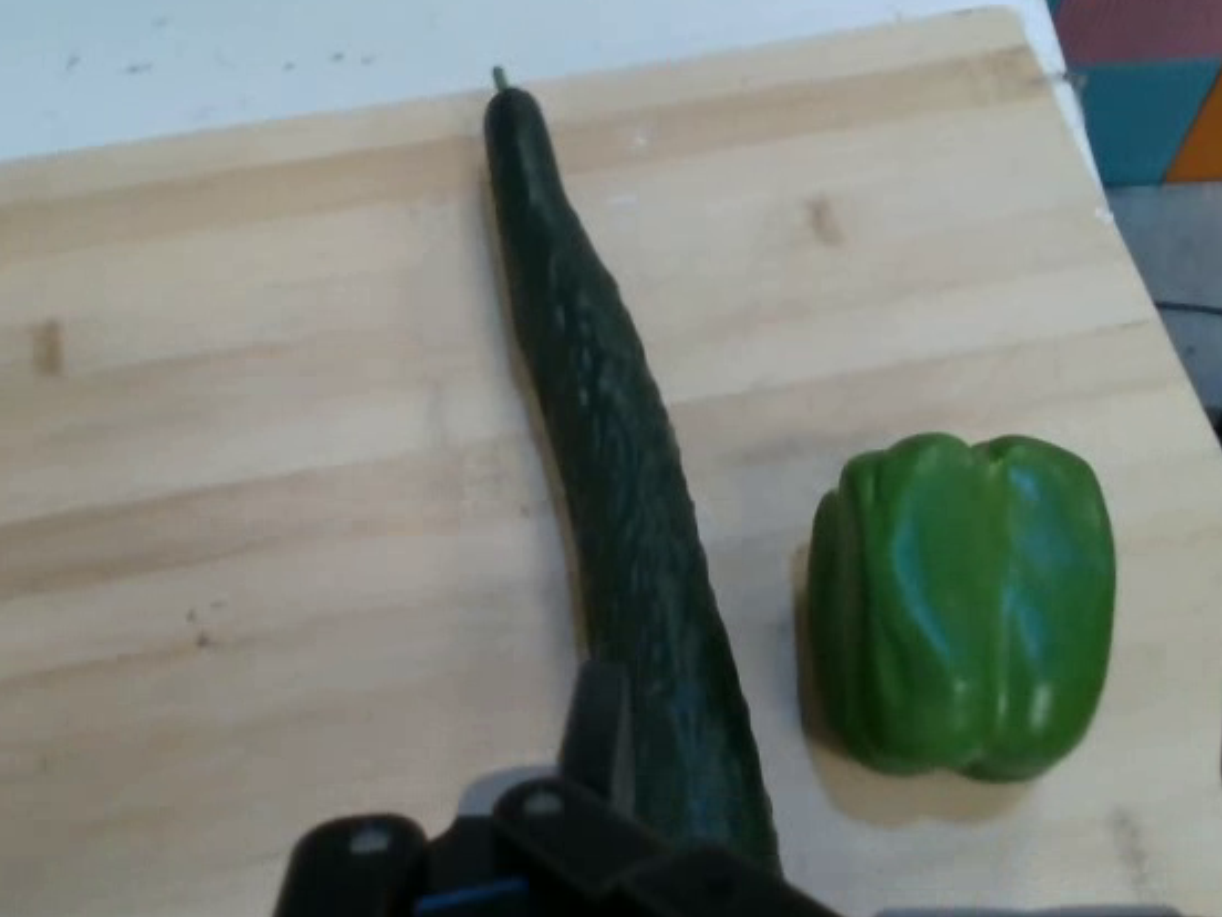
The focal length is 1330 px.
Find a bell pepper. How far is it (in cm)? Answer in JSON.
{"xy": [964, 603], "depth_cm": 32.2}
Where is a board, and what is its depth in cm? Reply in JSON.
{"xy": [251, 488], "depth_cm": 39.6}
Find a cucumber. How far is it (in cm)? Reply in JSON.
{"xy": [616, 466], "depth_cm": 36.4}
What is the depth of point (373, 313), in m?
0.42
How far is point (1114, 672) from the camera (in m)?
0.37
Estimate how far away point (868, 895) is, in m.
0.34
